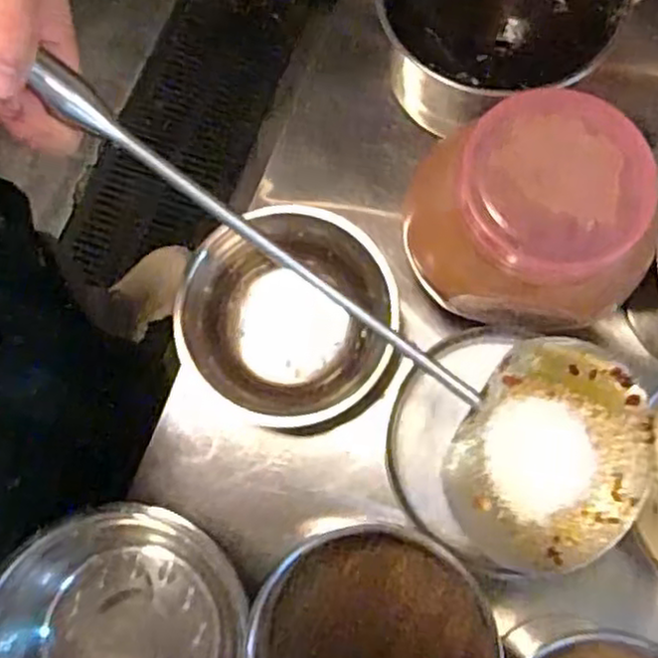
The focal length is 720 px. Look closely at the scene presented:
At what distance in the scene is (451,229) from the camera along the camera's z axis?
1.642ft

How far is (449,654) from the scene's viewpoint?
48.8cm

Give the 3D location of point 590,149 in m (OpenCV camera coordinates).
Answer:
(0.154, -0.107, 0.412)

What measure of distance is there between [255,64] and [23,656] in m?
1.02

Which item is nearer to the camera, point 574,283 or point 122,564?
point 574,283

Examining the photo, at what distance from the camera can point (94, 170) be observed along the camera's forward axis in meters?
1.30

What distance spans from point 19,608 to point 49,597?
0.060 ft

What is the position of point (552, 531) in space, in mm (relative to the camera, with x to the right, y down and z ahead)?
(126, 110, 424)

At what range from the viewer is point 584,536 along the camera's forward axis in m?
0.42

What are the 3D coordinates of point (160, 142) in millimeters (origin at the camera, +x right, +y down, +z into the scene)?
(-308, -345, 1280)

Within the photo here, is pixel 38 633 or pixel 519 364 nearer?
pixel 519 364

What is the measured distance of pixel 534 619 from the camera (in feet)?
1.72

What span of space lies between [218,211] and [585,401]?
24.6cm

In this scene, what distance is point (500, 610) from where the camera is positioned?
1.737ft

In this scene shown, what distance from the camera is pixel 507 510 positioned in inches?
16.85

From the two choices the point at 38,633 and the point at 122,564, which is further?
the point at 122,564

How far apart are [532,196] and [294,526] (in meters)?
0.30

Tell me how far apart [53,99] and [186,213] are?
1096 millimetres

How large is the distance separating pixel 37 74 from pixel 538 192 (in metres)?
0.28

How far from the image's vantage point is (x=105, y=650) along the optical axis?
54.3 cm

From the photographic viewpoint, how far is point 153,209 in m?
1.35

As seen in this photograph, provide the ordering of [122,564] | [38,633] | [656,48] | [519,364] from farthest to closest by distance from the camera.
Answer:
1. [656,48]
2. [122,564]
3. [38,633]
4. [519,364]

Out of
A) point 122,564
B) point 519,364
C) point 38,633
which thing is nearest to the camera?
point 519,364
